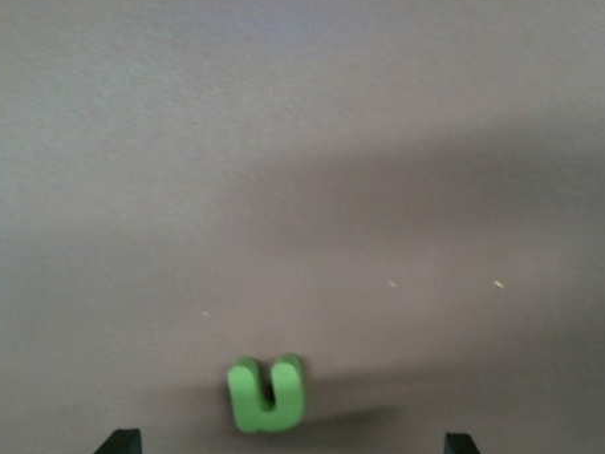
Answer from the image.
measured distance the surface at <64, 450> to the surface at <459, 287> ... 152 millimetres
estimated depth of the surface at <64, 450> ... 186 millimetres
the surface at <455, 68> z distance from camera ... 150 millimetres
deeper object, the surface at <129, 445> vs the surface at <242, 315> ... the surface at <242, 315>
real distance the surface at <445, 11> to the surface at <242, 315> ... 112 millimetres
camera-to-surface at <504, 327> distance ... 160 millimetres
